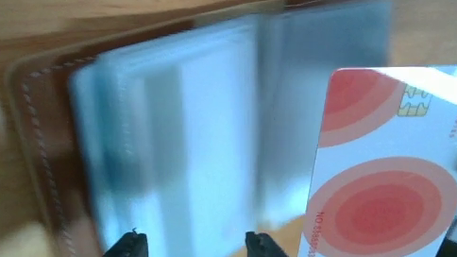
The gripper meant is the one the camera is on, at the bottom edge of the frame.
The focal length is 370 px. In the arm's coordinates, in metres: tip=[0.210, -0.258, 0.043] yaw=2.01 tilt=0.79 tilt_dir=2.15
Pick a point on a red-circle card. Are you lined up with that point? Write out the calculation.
Red-circle card: at (381, 181)
Going straight down, the gripper lands at: (144, 216)
Gap right in the image ~ 0.067 m
Gap up in the image ~ 0.003 m
Image right, in the arm's axes = (cos(yaw), sin(yaw)) = (cos(2.01), sin(2.01)) = (-0.425, 0.905)
Image up, in the arm's axes = (-sin(yaw), cos(yaw)) = (-0.905, -0.425)
Move = gap right * image right + gap up * image up = 0.067 * (-0.425, 0.905) + 0.003 * (-0.905, -0.425) = (-0.031, 0.059) m
New position = tip + move = (0.210, -0.258) + (-0.031, 0.059) = (0.179, -0.199) m
Distance to move = sqrt((-0.031)**2 + 0.059**2) = 0.067 m
Lined up (within 0.02 m)? 0.067 >= 0.02, so no
